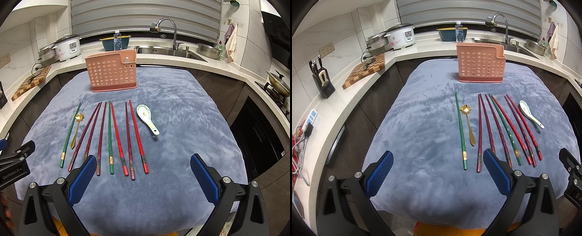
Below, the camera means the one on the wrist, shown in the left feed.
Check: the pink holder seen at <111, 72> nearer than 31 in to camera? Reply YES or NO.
YES.

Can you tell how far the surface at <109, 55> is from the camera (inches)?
Depth: 13.4 in.

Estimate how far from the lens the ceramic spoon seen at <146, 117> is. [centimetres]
31.1 cm or so.

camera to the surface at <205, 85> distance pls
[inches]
Its depth is about 29.9 in.

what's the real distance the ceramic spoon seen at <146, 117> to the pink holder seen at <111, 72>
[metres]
approx 0.216 m

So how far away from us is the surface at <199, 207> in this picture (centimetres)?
Close to 14.8 cm.

